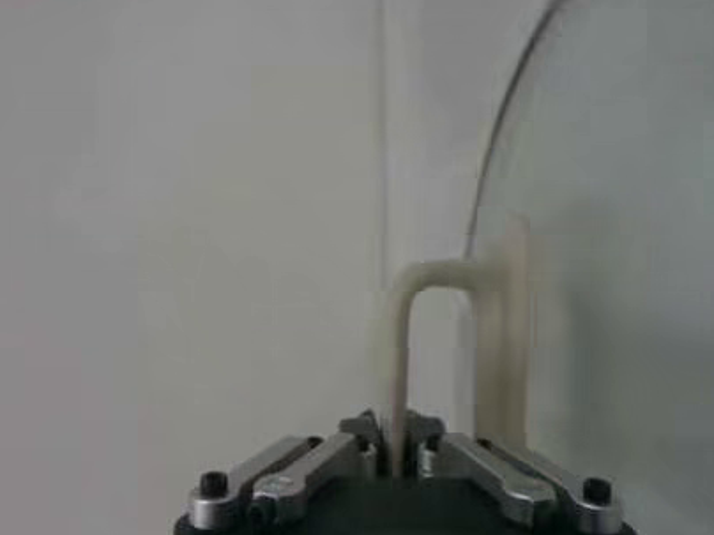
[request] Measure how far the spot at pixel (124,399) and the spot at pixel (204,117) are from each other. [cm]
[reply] Estimated: 26.0 cm.
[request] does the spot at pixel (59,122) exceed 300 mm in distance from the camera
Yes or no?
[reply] Yes.
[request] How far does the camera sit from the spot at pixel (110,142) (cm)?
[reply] Maybe 51.0 cm.
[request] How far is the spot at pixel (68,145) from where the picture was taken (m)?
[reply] Looks like 0.506 m.
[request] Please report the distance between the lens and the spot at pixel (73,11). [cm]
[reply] Somewhere near 50.6 cm.
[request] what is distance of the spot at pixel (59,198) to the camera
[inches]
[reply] 19.9 in or so.
